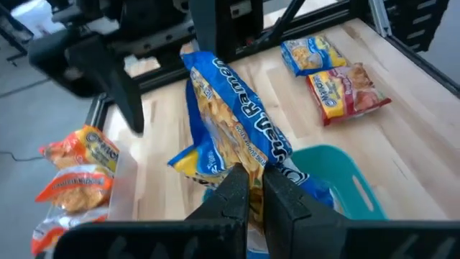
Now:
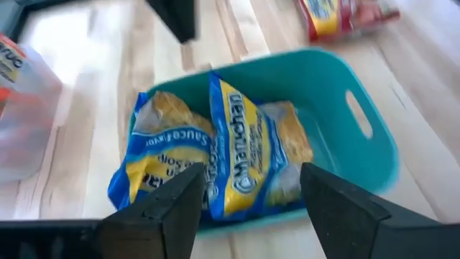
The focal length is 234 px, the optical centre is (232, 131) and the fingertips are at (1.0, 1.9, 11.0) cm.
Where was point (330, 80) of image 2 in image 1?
[340, 166]
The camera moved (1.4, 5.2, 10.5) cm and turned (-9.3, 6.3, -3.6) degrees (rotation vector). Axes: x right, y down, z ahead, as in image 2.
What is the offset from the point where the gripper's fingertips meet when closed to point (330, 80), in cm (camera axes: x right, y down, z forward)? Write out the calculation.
Match in image 1: (340, 166)
Lens distortion: small
Without the rotation = (340, 166) rotated by (9.3, -6.3, 3.6) degrees = (308, 133)
Parallax in y = 133 - 80 = 53 px
Pixels from centre = 133 - 131 = 2 px
Depth = (focal length * move down - pixels from centre * move ahead) / parallax = (234 * 5.2 - 2 * 10.5) / 53 = (1216.8 - 21) / 53 = 1195.8 / 53 = 22.6 cm
Right of the camera ~ 9.6 cm
Down from the camera ~ -5.0 cm
Offset = (right, down, depth) - fingertips = (9.6, -5.0, 22.6) - (1.0, 1.9, 11.0) = (8.6, -6.9, 11.6) cm
Would closing now pinch that exact spot? no
